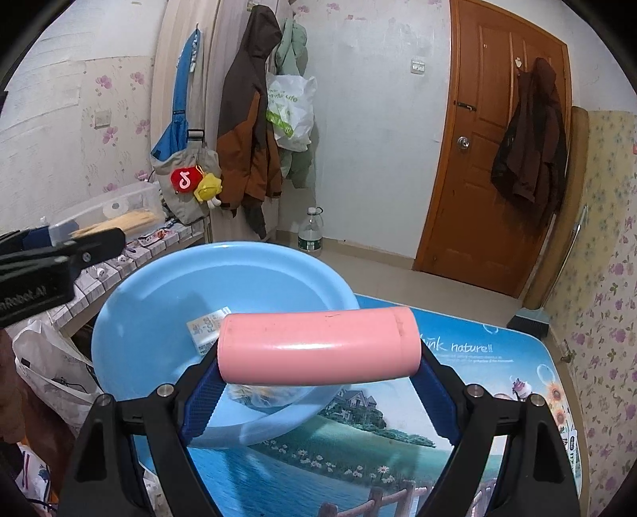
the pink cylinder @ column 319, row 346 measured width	3.0 centimetres
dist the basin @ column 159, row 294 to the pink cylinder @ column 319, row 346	24.0 centimetres
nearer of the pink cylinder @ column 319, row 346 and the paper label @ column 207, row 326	the pink cylinder
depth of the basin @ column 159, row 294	23.9 centimetres
